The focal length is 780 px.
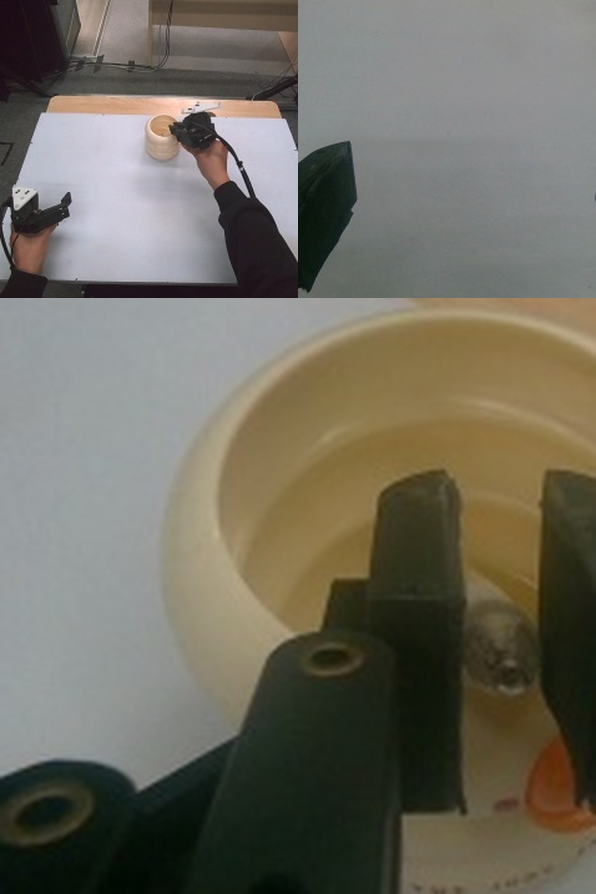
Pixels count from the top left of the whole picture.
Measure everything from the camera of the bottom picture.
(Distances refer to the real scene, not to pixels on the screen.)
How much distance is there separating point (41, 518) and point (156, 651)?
0.065 metres

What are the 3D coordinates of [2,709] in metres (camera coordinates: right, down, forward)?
(-0.078, 0.030, 0.230)

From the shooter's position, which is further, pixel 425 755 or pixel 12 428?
pixel 12 428

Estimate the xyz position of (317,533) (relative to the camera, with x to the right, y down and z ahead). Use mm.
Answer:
(5, -15, 182)

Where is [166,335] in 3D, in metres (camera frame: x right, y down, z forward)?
(-0.048, -0.099, 0.301)

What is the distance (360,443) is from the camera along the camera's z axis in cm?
17.3

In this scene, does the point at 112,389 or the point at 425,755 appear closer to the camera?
the point at 425,755

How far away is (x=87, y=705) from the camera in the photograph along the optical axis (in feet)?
0.744

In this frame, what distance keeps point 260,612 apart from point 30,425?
198 millimetres

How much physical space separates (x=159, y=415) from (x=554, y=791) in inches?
8.59

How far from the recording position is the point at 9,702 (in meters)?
0.231

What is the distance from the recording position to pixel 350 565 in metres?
0.189

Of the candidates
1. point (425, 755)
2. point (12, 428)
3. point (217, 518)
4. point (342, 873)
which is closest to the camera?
point (342, 873)

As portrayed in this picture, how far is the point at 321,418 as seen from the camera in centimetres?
16.4

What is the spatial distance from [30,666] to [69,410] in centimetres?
9.9

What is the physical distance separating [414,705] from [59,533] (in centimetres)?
19.7

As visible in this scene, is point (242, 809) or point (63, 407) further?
point (63, 407)

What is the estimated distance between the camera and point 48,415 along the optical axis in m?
0.288

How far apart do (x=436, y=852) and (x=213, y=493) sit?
7.6 cm

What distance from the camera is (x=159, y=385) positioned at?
0.945 ft

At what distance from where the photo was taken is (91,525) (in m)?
0.259

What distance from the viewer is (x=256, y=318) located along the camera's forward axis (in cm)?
30.1

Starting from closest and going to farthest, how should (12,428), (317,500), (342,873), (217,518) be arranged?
(342,873) < (217,518) < (317,500) < (12,428)
